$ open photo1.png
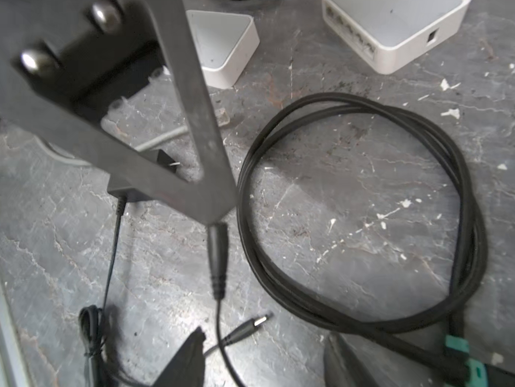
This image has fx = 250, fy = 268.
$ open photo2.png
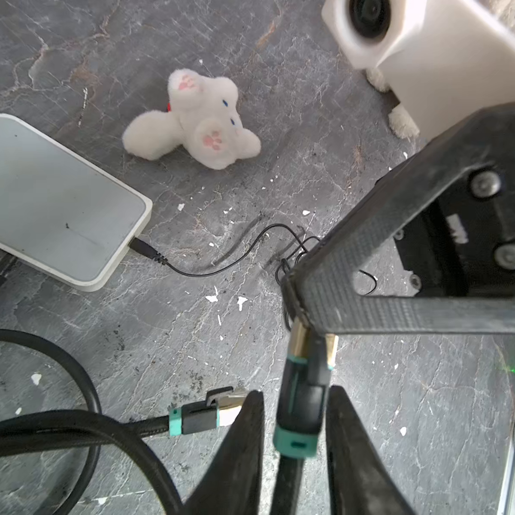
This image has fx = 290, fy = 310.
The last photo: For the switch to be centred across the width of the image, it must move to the right.
